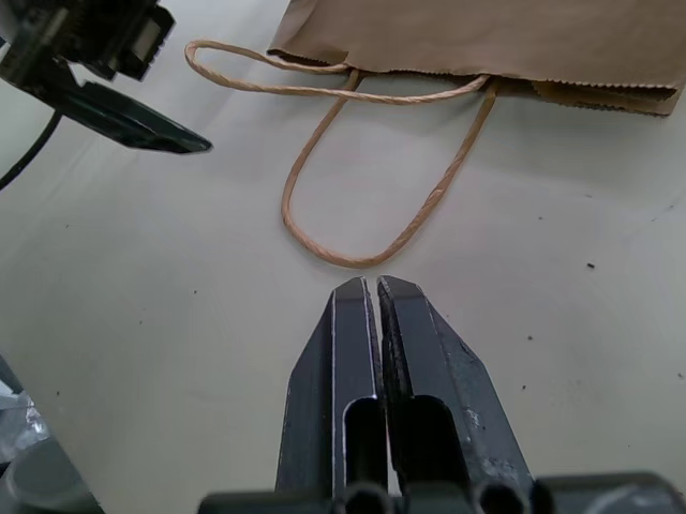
1. How far is pixel 654,465 from me, looking through this camera? Measure in m. Digits only.
0.104
2. farther from camera: pixel 293,119 or pixel 515,146?
pixel 293,119
3. Which object lies further away from the lens, pixel 39,199 or pixel 379,100?
pixel 39,199
4. What's the distance from my viewpoint to pixel 611,354? Measure in m. Digits only.
0.116
5. the depth at pixel 331,15? Measure in m. Digits only.
0.220
6. Length of the straight line joining pixel 39,199 and pixel 293,119? Measure in m. Digits only.
0.207
7. What's the length of the vector from pixel 331,15 to pixel 379,100? Measure in m. Digits only.
0.062
